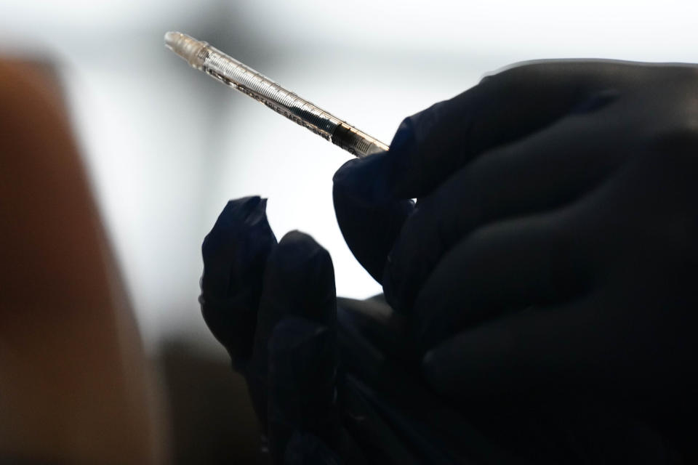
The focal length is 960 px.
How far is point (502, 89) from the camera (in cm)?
22.7
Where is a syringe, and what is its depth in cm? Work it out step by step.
Position in the image: (272, 95)
Endpoints: (165, 34), (385, 150)
Apparent size = √((385 - 165)² + (150 - 34)²) = 249 px
Real size ≈ 6.6 cm
Distance = focal length · real size / apparent size = 960 · 6.6 / 249 = 25.4 cm
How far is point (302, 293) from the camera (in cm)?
22.0
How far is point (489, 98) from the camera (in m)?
0.227
